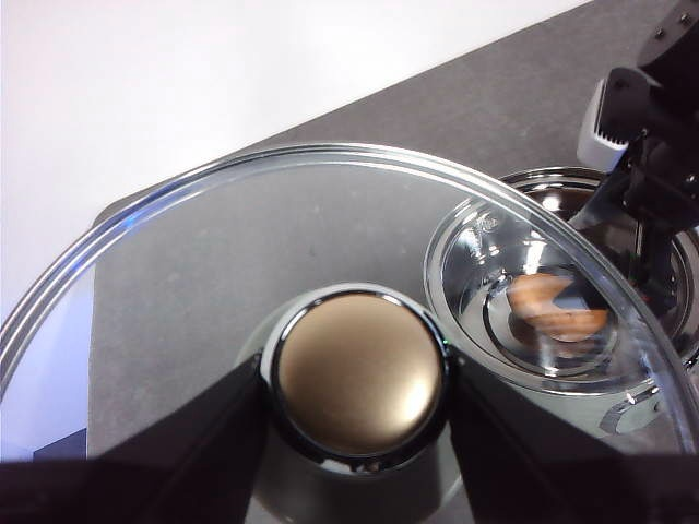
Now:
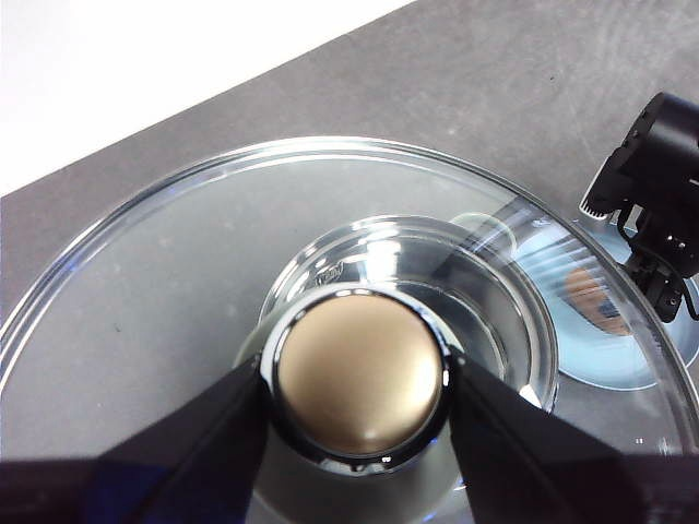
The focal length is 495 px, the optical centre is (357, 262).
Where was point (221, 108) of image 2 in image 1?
[415, 88]
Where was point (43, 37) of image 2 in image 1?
[289, 21]
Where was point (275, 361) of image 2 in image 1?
moved
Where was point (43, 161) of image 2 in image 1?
[273, 123]
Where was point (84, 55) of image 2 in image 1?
[316, 37]
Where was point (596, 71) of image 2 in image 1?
out of view
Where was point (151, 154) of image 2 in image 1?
[353, 123]
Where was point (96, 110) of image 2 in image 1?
[317, 84]
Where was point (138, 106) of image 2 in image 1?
[348, 83]
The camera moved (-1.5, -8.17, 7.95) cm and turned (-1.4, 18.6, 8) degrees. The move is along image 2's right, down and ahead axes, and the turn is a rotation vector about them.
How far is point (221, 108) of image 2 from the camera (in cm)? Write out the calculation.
Match in image 1: (415, 88)
Lens distortion: small
Corrected for the turn = (415, 88) rotated by (1.4, -18.6, -8) degrees = (226, 75)
Parallax in y = 75 - 108 = -33 px
Pixels from centre = 75 - 262 = -187 px
Depth = (focal length * move down - pixels from centre * move ahead) / parallax = (495 * (-8.17) - (-187) * 7.95) / (-33) = (-4044.15 - (-1486.65)) / (-33) = -2557.5 / (-33) = 77.5 cm
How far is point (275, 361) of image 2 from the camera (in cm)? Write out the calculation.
Match in image 1: it moved, so can't triangulate
Estimated depth: about 10.9 cm
